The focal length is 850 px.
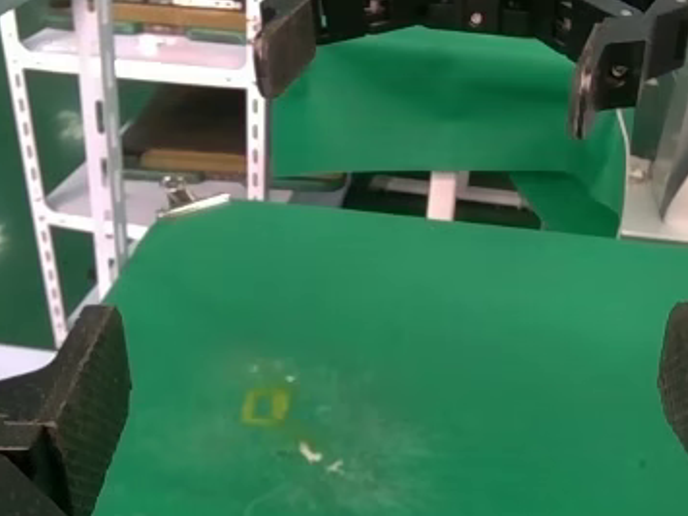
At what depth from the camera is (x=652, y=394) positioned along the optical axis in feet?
2.046

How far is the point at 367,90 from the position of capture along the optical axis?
5.062 ft

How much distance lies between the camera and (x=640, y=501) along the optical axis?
538 millimetres

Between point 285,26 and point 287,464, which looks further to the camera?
point 287,464

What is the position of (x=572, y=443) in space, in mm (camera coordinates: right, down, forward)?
(156, 127, 575)

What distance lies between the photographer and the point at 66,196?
1666 millimetres

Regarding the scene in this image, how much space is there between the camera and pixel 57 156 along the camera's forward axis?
7.857ft

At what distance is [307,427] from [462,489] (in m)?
0.111

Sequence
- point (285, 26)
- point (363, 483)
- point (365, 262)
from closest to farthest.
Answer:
point (285, 26) → point (363, 483) → point (365, 262)

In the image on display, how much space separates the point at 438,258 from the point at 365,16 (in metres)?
0.447

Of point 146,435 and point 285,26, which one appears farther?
point 146,435

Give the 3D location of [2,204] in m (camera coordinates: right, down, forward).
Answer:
(-0.938, -0.146, 2.306)

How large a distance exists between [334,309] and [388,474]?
0.579ft

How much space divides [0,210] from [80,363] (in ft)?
7.644

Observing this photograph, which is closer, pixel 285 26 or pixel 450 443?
pixel 285 26

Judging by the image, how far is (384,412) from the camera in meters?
0.587

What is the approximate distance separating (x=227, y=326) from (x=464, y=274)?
8.48 inches

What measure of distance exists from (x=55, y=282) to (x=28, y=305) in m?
0.257

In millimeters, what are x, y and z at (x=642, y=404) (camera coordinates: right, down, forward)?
(217, 107, 612)

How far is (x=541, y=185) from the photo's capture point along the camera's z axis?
1.591 m

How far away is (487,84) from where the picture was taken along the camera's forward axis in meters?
1.501

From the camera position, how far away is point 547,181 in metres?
1.585

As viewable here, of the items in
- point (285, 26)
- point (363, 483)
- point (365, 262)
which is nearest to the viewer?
point (285, 26)
